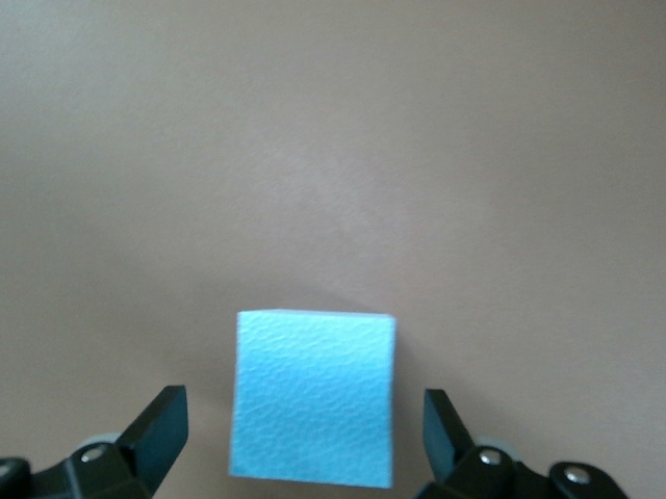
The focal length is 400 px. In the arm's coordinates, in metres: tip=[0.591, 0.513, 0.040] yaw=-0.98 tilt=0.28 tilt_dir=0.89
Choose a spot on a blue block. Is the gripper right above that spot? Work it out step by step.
Blue block: at (313, 397)
Spot straight below the gripper: (309, 397)
Gap right in the image ≈ 0.004 m
Gap up in the image ≈ 0.004 m
Image right, in the arm's axes = (cos(yaw), sin(yaw)) = (cos(-0.98), sin(-0.98)) = (0.557, -0.830)
Image up, in the arm's axes = (-sin(yaw), cos(yaw)) = (0.830, 0.557)
Move = gap right × image right + gap up × image up = 0.004 × (0.557, -0.830) + 0.004 × (0.830, 0.557) = (0.006, -0.001) m
Goal = tip + move = (0.591, 0.513) + (0.006, -0.001) = (0.597, 0.512) m
Length of the move = √(0.006² + (-0.001)²) = 0.006 m
Lined up (within 0.02 m)? 0.006 < 0.02, so yes
